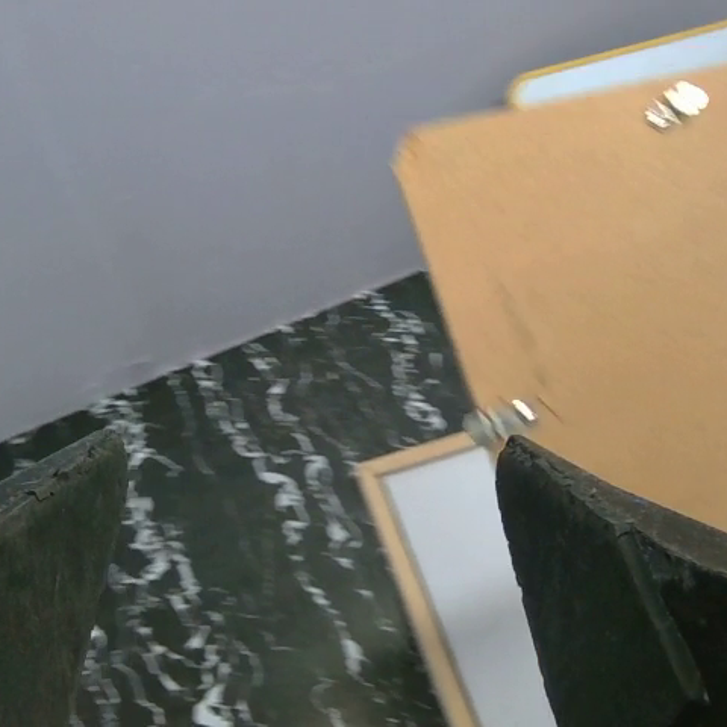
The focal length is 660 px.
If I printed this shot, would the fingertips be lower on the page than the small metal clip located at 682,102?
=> yes
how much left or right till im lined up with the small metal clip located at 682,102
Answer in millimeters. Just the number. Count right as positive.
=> 126
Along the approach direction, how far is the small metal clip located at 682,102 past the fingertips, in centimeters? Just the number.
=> 13.0
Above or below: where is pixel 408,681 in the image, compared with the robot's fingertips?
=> below
